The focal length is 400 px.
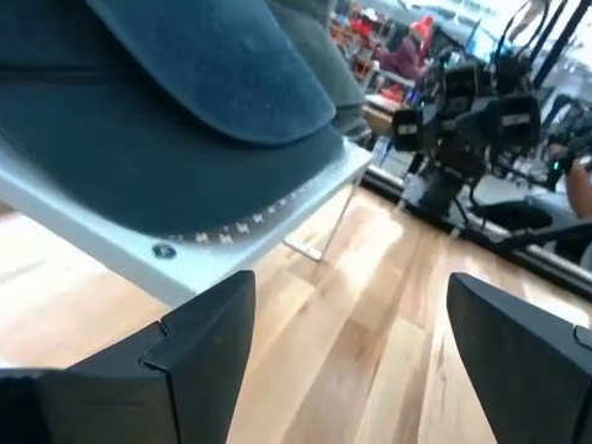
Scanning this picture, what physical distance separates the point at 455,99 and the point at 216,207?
0.444 metres

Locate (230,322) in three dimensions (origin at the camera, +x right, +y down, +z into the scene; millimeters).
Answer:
(-14, 21, 84)

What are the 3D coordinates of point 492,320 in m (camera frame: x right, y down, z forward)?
(0.039, 0.019, 0.077)

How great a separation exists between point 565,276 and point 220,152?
2.348 feet

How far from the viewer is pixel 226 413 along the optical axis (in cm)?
8.4

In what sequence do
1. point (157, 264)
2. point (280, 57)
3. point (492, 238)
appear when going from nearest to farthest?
point (157, 264) < point (280, 57) < point (492, 238)

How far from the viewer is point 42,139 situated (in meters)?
0.163

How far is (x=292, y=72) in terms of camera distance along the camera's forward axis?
0.220 meters

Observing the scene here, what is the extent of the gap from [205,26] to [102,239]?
102 mm

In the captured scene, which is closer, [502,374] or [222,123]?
[502,374]

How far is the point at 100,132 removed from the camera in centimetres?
16.8

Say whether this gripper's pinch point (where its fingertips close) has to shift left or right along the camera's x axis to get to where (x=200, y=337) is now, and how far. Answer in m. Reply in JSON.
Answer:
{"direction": "left", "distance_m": 0.032}

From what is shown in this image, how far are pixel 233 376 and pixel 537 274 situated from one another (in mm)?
720

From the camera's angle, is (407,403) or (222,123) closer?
(222,123)

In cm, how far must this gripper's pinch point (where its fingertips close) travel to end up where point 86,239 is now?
10.6

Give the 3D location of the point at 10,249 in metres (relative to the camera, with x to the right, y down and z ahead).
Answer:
(-0.220, 0.021, 0.315)

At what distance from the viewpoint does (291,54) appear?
21.9 centimetres

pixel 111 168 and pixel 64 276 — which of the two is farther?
pixel 64 276

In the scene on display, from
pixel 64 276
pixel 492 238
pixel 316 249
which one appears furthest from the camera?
pixel 492 238

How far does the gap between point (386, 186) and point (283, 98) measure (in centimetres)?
57.0

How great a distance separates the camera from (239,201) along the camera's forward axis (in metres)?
0.189

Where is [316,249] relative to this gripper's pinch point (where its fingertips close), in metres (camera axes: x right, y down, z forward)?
(0.009, 0.012, 0.355)

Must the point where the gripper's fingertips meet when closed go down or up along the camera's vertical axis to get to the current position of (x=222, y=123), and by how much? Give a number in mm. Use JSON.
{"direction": "up", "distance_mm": 63}

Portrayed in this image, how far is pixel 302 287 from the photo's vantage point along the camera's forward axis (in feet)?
1.294

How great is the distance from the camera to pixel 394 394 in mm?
313

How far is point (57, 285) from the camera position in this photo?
29.6 cm
